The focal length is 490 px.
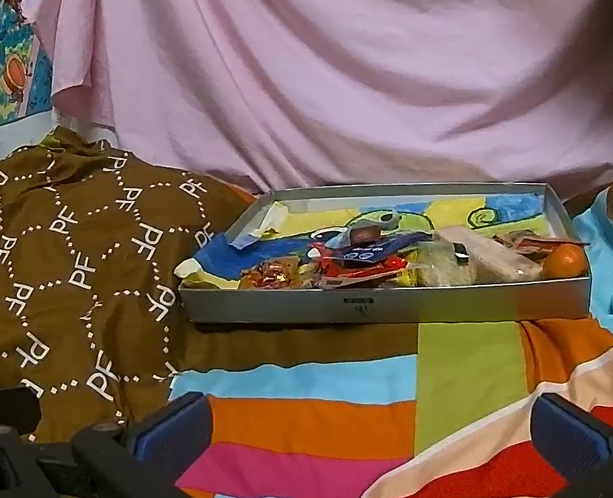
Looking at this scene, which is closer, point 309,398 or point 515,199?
point 309,398

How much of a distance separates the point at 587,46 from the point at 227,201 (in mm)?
496

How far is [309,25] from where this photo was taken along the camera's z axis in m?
0.62

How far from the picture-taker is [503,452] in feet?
0.88

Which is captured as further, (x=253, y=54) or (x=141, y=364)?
(x=253, y=54)

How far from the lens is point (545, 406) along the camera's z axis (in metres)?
0.11

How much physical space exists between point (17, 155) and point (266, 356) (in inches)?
16.59

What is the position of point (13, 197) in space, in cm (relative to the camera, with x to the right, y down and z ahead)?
(-34.5, -6.3, 50.9)

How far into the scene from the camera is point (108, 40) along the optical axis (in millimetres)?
653

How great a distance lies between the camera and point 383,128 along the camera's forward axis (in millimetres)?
592

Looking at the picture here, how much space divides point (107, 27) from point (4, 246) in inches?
14.85

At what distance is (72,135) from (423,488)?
61.6 centimetres

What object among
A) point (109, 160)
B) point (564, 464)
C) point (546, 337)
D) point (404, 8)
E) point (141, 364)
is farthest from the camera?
point (404, 8)

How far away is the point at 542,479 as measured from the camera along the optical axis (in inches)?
9.58

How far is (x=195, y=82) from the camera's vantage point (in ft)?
2.10

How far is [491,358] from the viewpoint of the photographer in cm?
33.2

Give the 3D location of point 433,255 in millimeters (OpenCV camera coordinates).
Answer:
(104, 5, 400)

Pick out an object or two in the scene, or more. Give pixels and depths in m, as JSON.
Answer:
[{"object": "striped multicolour bedspread", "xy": [470, 367], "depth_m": 0.331}, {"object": "pink sheet", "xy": [334, 11], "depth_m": 0.606}, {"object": "grey metal tray", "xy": [387, 305], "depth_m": 0.381}, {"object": "small orange fruit", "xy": [561, 259], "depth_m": 0.336}]
